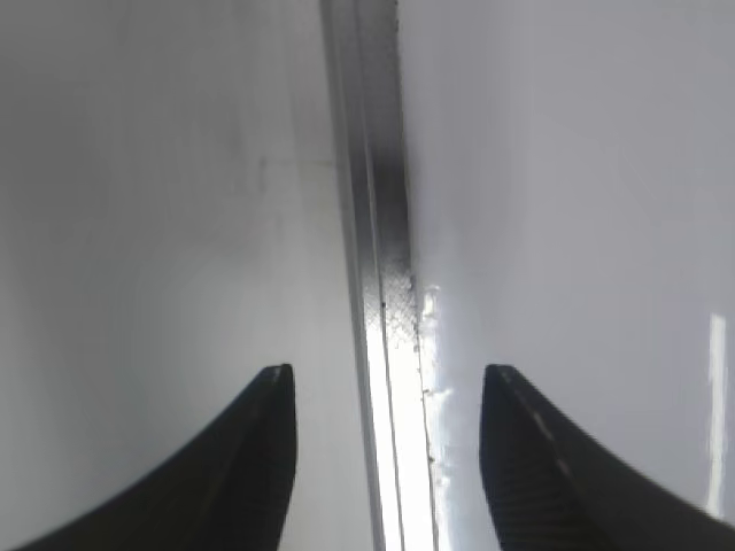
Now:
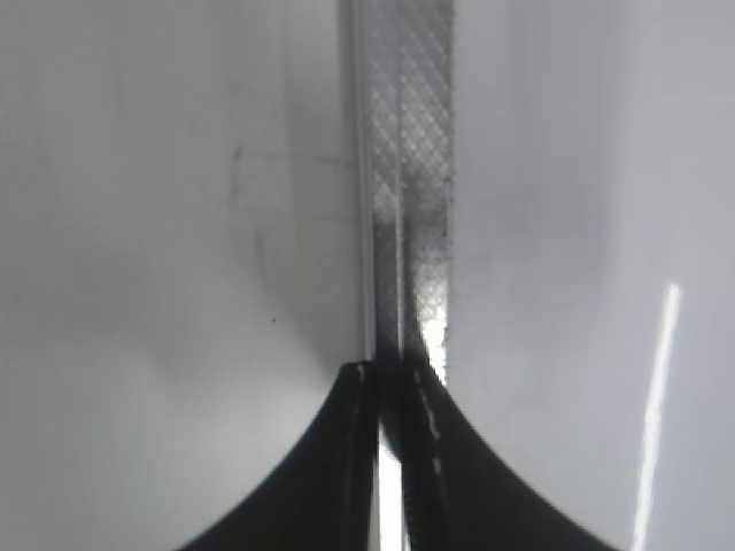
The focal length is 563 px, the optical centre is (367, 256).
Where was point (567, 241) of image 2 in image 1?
[496, 221]
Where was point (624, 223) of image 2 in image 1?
[536, 206]
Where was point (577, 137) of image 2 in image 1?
[494, 146]
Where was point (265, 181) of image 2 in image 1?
[281, 186]
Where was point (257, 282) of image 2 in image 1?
[277, 257]
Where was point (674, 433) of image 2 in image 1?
[599, 370]
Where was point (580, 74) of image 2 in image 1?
[491, 103]
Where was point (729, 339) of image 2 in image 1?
[632, 293]
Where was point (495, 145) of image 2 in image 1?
[437, 154]
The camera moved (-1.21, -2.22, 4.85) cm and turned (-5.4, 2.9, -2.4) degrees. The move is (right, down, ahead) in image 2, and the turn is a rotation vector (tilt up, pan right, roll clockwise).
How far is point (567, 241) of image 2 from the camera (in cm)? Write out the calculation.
Match in image 1: (496, 221)
Lens distortion: small
Without the rotation = (496, 221) rotated by (5.4, -2.9, 2.4) degrees = (470, 173)
Parallax in x = 470 - 567 = -97 px
Pixels from centre = 470 - 367 = 103 px
Depth = (focal length * move right - pixels from centre * move ahead) / parallax = (563 * (-1.21) - 103 * 4.85) / (-97) = (-681.23 - 499.55) / (-97) = -1180.78 / (-97) = 12.2 cm
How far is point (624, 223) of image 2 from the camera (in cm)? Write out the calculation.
Match in image 1: (536, 206)
Lens distortion: small
Without the rotation = (536, 206) rotated by (5.4, -2.9, 2.4) degrees = (510, 160)
Parallax in x = 510 - 624 = -114 px
Pixels from centre = 510 - 367 = 143 px
Depth = (focal length * move right - pixels from centre * move ahead) / parallax = (563 * (-1.21) - 143 * 4.85) / (-114) = (-681.23 - 693.55) / (-114) = -1374.78 / (-114) = 12.1 cm
